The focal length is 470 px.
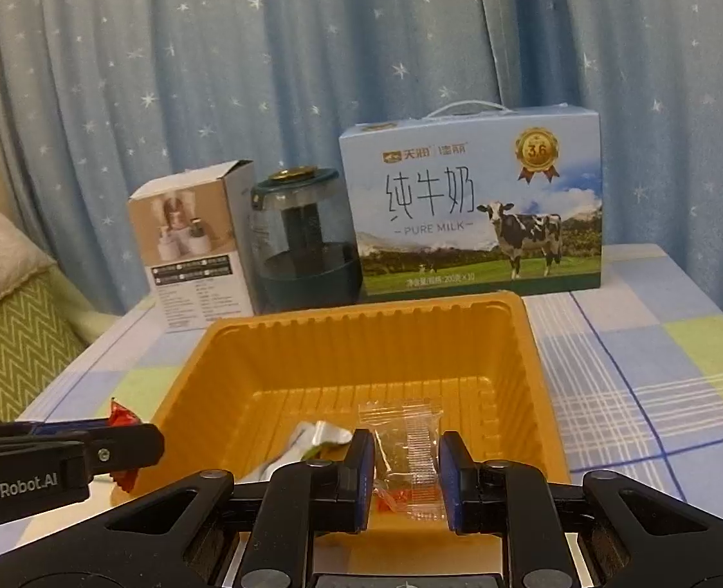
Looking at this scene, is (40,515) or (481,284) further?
(481,284)

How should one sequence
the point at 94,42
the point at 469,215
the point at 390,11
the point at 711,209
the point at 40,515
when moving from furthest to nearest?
the point at 94,42
the point at 390,11
the point at 711,209
the point at 469,215
the point at 40,515

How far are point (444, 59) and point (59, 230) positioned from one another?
4.052ft

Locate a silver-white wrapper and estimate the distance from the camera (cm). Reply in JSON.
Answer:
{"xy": [311, 439], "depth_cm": 33.5}

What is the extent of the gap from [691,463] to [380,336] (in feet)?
0.87

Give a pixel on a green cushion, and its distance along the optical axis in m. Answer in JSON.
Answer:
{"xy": [2, 346], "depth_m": 0.950}

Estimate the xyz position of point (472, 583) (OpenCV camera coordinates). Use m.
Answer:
(0.014, 0.038, 0.054)

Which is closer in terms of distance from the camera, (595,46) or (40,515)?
(40,515)

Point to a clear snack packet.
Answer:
(408,446)

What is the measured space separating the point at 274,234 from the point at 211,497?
46.4 cm

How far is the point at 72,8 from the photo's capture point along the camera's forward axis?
36.27 inches

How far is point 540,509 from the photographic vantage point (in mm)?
73

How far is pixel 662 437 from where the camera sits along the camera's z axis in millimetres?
294

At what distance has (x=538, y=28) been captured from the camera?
615 mm

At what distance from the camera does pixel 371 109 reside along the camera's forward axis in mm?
790

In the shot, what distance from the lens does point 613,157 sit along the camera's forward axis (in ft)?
2.01

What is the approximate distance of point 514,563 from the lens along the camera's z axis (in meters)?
0.06

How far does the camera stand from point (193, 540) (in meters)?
0.07

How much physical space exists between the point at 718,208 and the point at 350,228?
53.8 cm

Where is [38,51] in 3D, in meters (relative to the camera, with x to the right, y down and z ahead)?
(-0.942, -0.707, 1.029)
